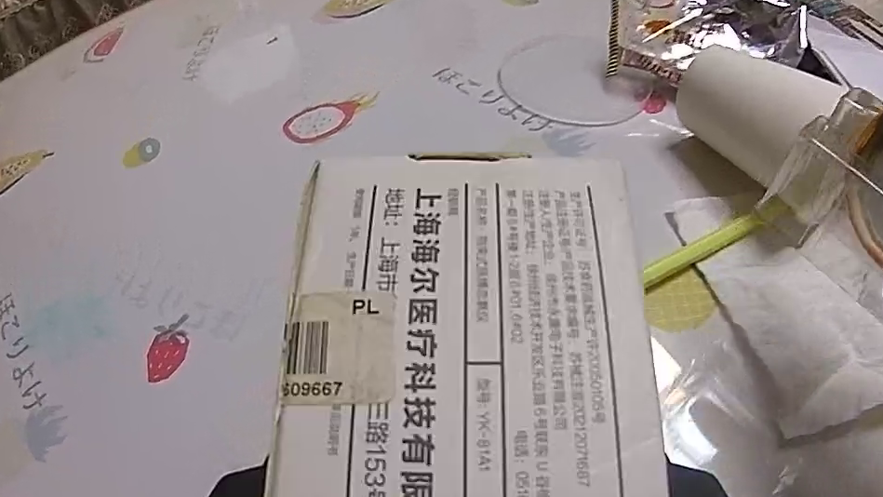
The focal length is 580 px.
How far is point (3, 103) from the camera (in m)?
0.36
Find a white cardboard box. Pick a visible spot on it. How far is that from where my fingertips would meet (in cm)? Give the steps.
Where the fingertips would meet: at (468, 434), depth ≈ 13.1 cm
White cardboard box: at (467, 491), depth ≈ 8.1 cm
Ahead = object depth − fingertip depth = 8.1 − 13.1 = -5.0 cm
Right of the fingertips ≈ 0.0 cm
Down from the fingertips ≈ -0.4 cm
Total distance = √(ahead² + right² + down²) = √((-5.0)² + 0.0² + (-0.4)²) = 5.0 cm
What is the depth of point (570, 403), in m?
0.09
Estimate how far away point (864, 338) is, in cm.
21.7
